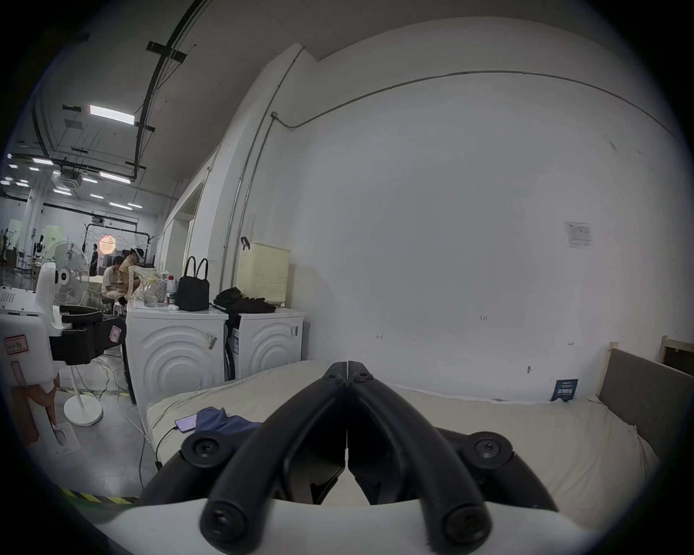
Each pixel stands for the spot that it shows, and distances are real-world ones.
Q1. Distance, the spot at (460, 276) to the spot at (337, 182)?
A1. roughly 1.30 m

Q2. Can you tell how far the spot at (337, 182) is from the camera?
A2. roughly 1.71 m

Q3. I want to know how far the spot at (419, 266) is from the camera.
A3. roughly 1.25 m

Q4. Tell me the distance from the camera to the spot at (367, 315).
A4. roughly 1.40 m

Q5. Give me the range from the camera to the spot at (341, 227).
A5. roughly 1.62 m

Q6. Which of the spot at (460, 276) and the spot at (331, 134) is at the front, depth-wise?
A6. the spot at (460, 276)

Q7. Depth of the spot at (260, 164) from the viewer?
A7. roughly 2.00 m

